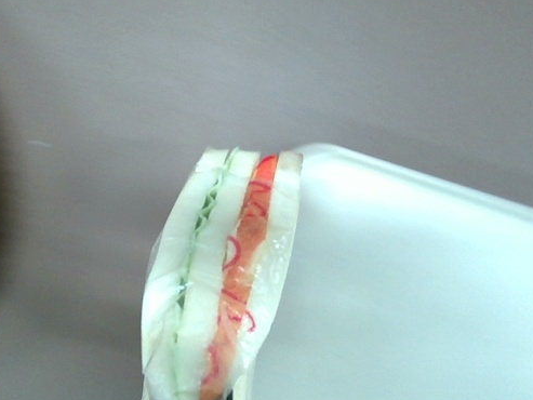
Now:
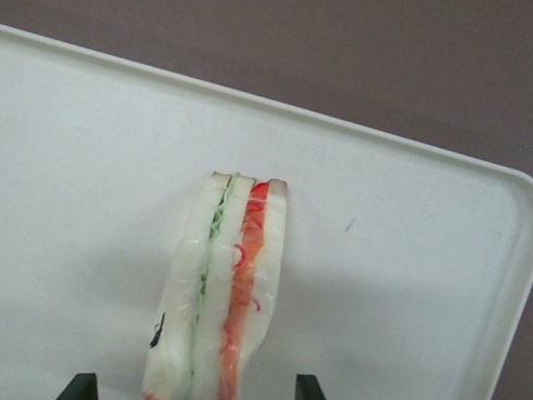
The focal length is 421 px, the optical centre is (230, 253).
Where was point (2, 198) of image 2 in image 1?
[315, 286]
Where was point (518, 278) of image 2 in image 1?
out of view
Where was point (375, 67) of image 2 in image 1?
out of view
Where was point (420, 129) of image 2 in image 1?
out of view
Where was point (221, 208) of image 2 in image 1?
moved
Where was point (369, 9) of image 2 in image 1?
out of view
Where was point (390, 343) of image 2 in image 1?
out of view
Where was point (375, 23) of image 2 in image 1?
out of view
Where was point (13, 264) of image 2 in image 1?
[315, 340]
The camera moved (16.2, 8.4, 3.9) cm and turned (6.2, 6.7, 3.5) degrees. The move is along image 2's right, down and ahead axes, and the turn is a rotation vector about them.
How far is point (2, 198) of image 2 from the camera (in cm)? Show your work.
Match in image 1: (315, 286)
Lens distortion: small
With the camera's turn undone = (315, 286) rotated by (-6.2, -6.7, -3.5) degrees = (269, 328)
Disparity in x = 269 − 2 = 267 px
Pixels from centre = 269 − 230 = 39 px
Depth = (focal length × move right − pixels from centre × move ahead) ÷ disparity = (421 × 16.2 − 39 × 3.9) ÷ 267 = (6820.2 − 152.1) ÷ 267 = 6668.1 ÷ 267 = 25.0 cm
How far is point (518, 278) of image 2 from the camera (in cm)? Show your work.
Match in image 1: out of view, so can't triangulate
Depth by eye ≈ 26.6 cm
